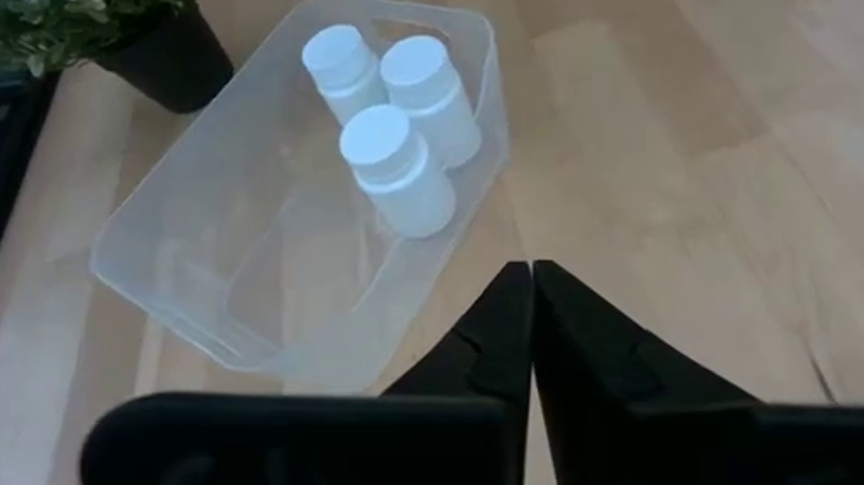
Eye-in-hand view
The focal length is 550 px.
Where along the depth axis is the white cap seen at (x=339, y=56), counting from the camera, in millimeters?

About 303 millimeters.

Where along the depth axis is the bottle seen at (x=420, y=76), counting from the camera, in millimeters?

About 274 millimeters.

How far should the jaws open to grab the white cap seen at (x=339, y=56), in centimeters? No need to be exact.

About 3 centimeters, judging by the image.

